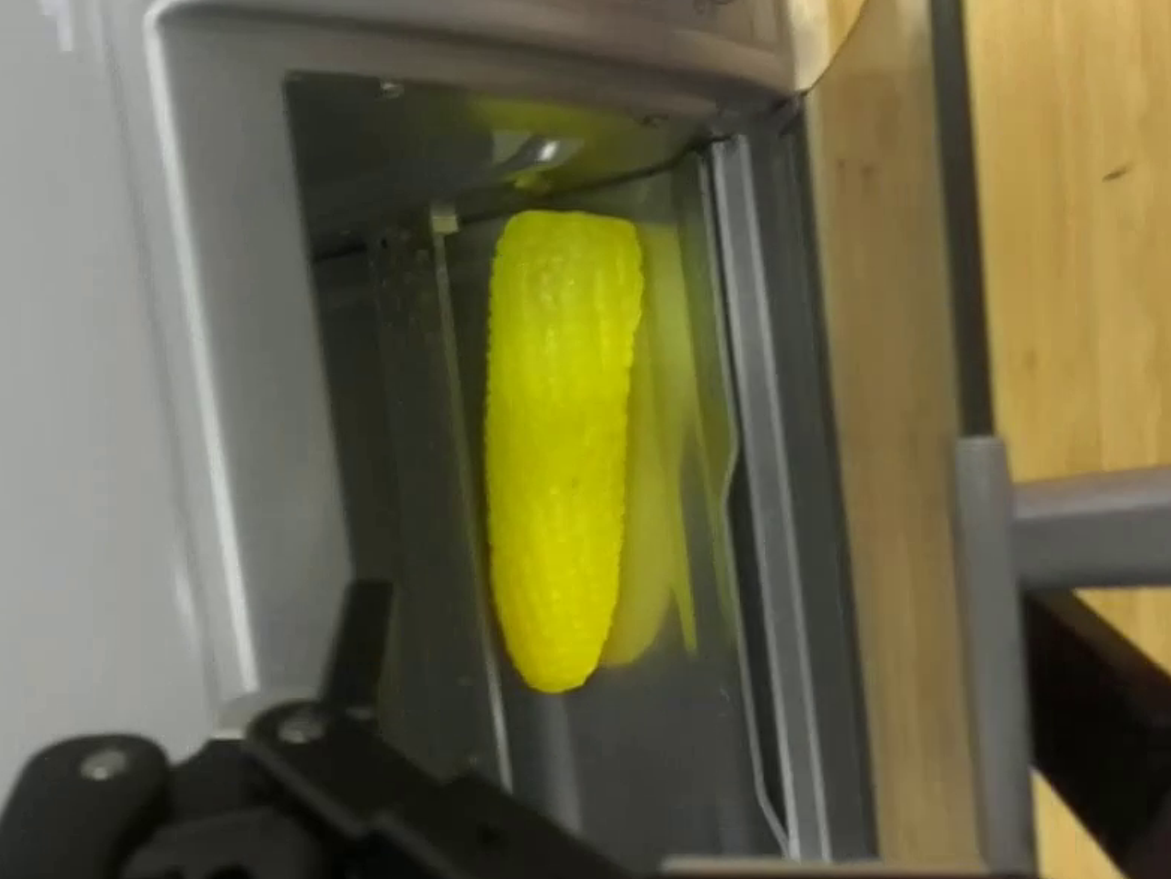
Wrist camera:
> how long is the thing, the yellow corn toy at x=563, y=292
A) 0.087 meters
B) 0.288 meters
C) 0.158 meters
C) 0.158 meters
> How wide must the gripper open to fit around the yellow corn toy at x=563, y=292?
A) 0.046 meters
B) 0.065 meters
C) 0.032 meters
A) 0.046 meters
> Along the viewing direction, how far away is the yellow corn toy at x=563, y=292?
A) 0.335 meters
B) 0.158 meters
A) 0.335 meters
